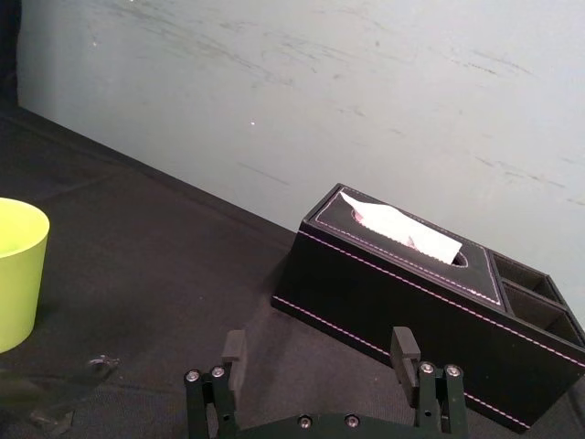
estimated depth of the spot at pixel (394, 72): 59.8 cm
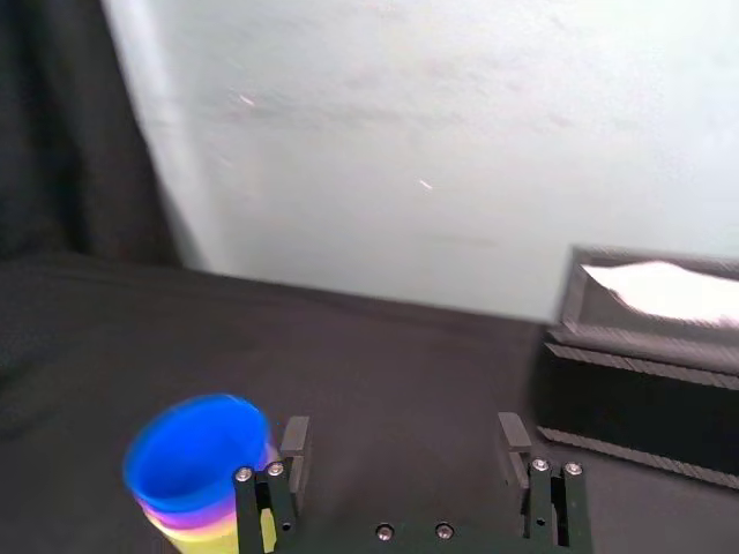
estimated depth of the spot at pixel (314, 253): 87.8 cm
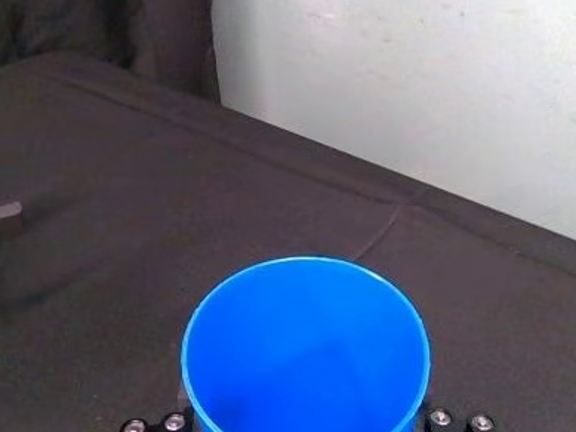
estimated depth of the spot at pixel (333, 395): 18.7 cm
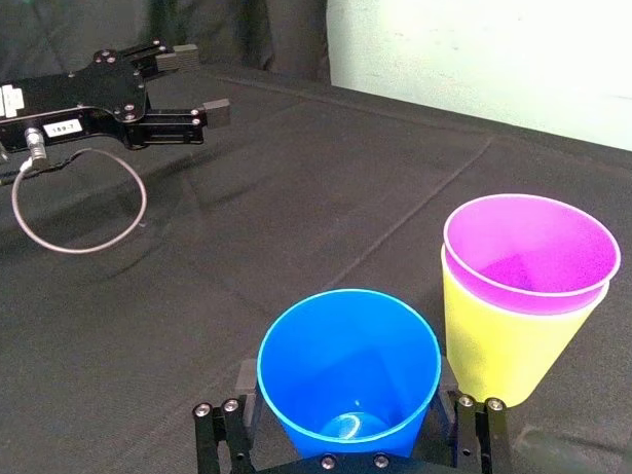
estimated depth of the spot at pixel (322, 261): 30.4 cm
